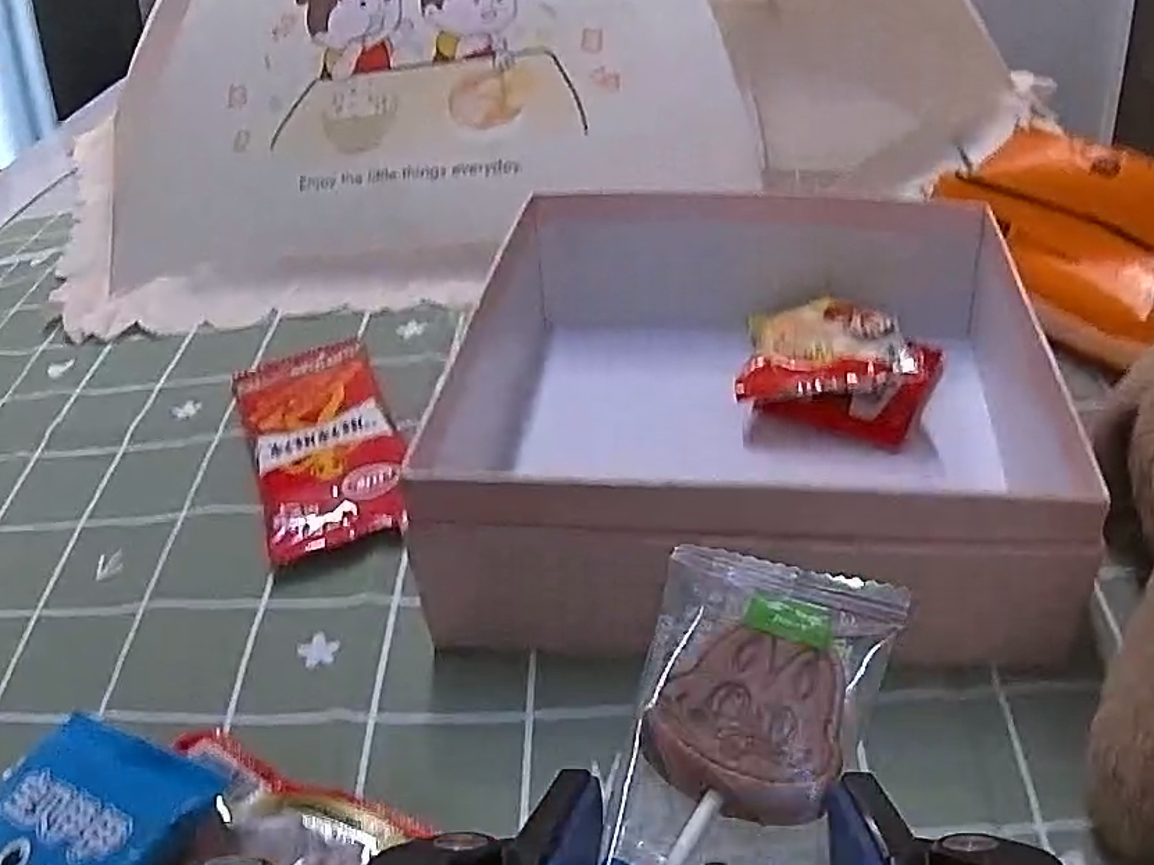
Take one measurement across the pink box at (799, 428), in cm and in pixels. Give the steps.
Physical span: about 20.1 cm
Endpoints: (425, 417), (1083, 437)
Span in the image = sqrt((1083 - 425)^2 + (437 - 417)^2) = 658 px
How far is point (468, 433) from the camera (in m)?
0.34
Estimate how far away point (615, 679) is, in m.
0.31
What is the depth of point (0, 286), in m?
0.54
